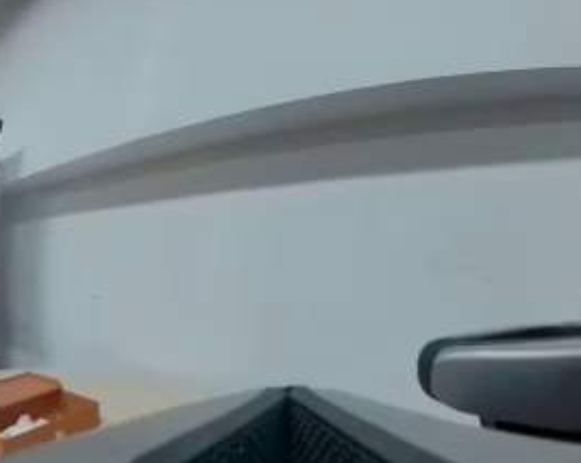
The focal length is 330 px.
Query: the depth at pixel (x=486, y=290)? Tell me briefly.
Result: In camera coordinates, pixel (x=486, y=290) has a depth of 26.4 inches.
Query: Looking at this photo, is pixel (x=190, y=342) farther from the camera than pixel (x=55, y=433)? Reply YES or NO.
Result: YES
Query: Compute the depth of pixel (x=449, y=381) in camera coordinates. Answer in a sentence.
Result: Seen from the camera, pixel (x=449, y=381) lies at a depth of 4.3 inches.
Query: how far away is the box at (x=16, y=414) from the camera in this shot
Answer in a sentence.
Result: By my estimate, the box at (x=16, y=414) is 19.0 inches from the camera.
Query: Tell me if pixel (x=286, y=72) is beyond 20 inches from the camera. Reply YES or NO.
Result: YES
